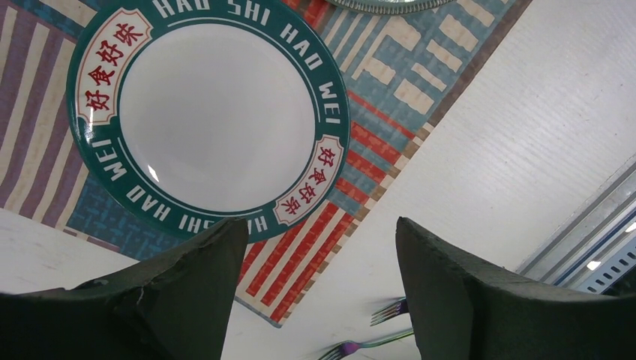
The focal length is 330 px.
Find the distance between the spot at (201, 124) and the camera. Use meters. Number only. 0.253
Does the spot at (233, 223) or the spot at (106, 46) sit farther from the camera? spot at (106, 46)
Tell me the distance from the viewpoint to the spot at (514, 315). Use meters. Number only. 0.057
Depth of the spot at (427, 226) from the viewer in meters? Number only. 0.322
need distance the spot at (233, 223) to the spot at (106, 46)
Use meters. Number only. 0.173
